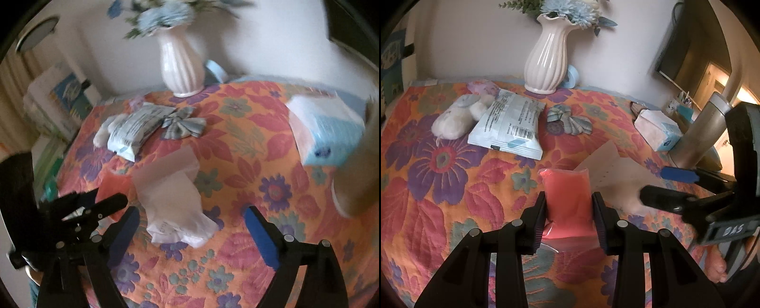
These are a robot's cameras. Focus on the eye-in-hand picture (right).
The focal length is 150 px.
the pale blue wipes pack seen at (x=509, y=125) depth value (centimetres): 14.7
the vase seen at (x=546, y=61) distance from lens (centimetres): 22.4
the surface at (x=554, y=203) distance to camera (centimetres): 9.9
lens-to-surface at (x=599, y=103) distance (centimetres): 33.5
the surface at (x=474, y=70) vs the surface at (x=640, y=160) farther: surface at (x=474, y=70)
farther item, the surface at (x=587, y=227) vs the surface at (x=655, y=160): surface at (x=655, y=160)
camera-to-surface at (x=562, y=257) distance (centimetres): 10.2
